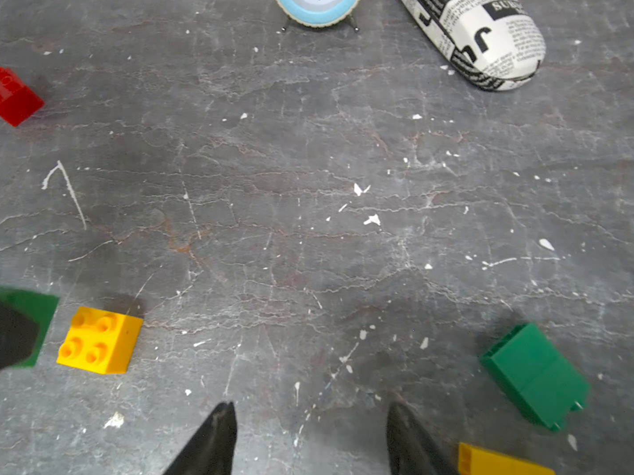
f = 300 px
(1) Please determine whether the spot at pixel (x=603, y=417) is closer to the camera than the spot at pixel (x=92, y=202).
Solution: yes
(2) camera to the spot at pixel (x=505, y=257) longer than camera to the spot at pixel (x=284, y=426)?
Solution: yes
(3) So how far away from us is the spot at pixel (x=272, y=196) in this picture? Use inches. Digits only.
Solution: 8.5
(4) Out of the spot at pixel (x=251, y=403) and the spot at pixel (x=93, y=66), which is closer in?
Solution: spot at pixel (x=251, y=403)
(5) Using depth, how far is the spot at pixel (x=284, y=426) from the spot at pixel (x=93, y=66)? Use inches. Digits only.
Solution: 12.8
